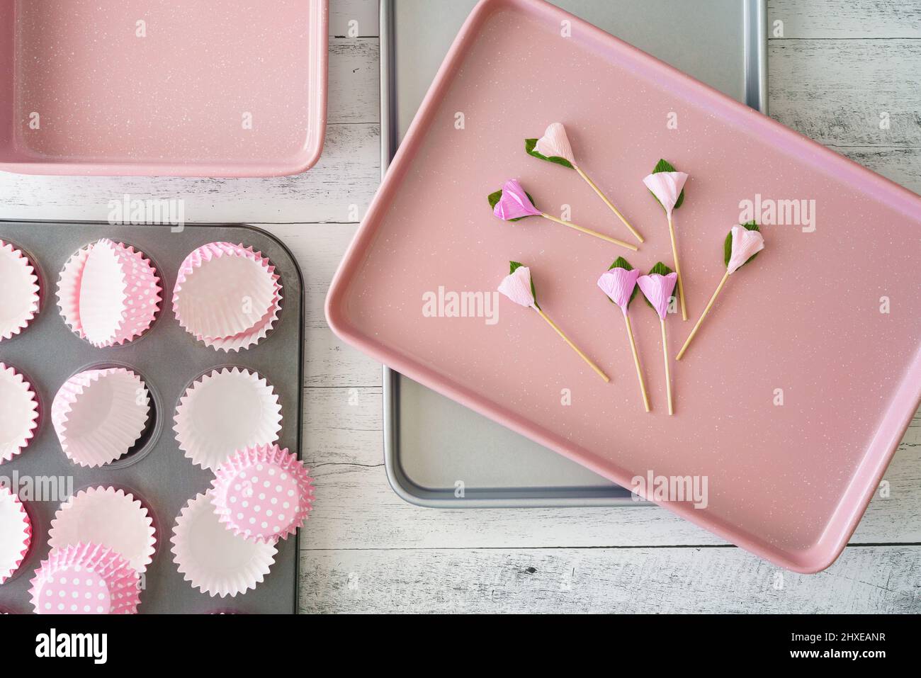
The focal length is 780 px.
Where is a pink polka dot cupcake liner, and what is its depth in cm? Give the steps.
Position in the image: (85, 582)
Endpoints: (31, 582), (140, 584)
Span in pixels = sqrt((140 - 31)^2 + (584 - 582)^2) = 109 px
Physical span: about 7.8 cm
Depth = focal length * physical span / span in pixels = 780 * 7.8 / 109 = 55.8 cm
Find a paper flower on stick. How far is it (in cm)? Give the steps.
Position in the image: (671, 202)
Endpoints: (663, 159), (685, 319)
Span in pixels = sqrt((685 - 663)^2 + (319 - 159)^2) = 162 px
Physical span: about 11.2 cm
Depth = focal length * physical span / span in pixels = 780 * 11.2 / 162 = 53.9 cm
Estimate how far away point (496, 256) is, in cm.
54.4
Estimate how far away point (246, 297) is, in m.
0.578
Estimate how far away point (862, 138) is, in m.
0.607
